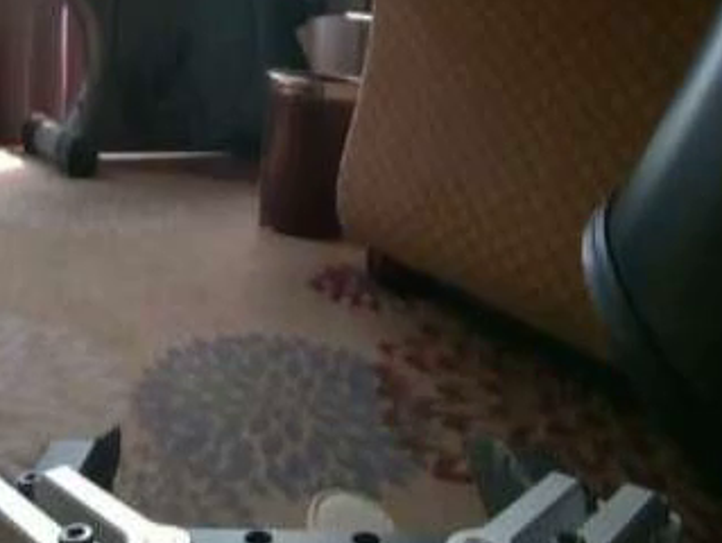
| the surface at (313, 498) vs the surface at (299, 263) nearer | surface at (313, 498) |
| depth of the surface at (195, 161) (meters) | 2.11 |
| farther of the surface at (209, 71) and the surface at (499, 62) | surface at (209, 71) |
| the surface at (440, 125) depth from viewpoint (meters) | 1.19 |
